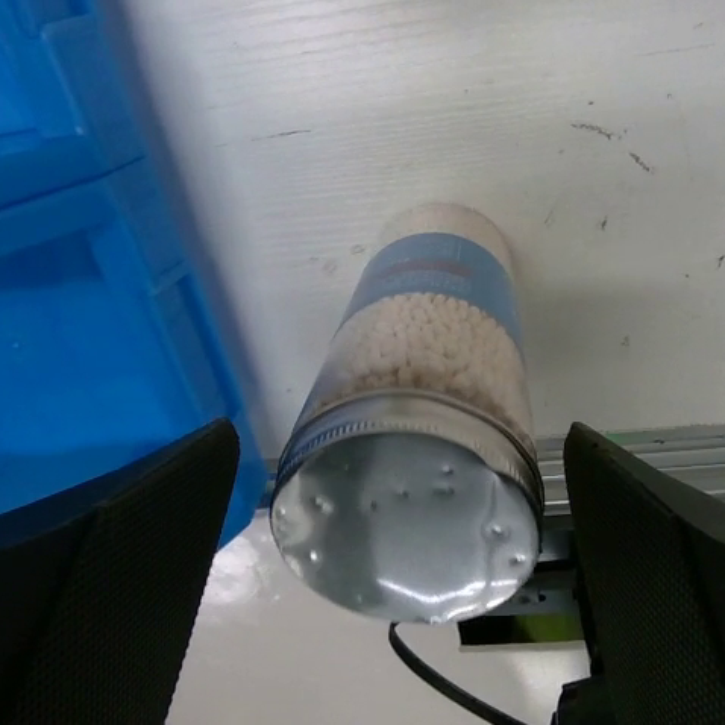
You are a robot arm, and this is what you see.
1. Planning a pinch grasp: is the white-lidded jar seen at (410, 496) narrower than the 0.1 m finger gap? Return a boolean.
true
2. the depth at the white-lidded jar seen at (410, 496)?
12 cm
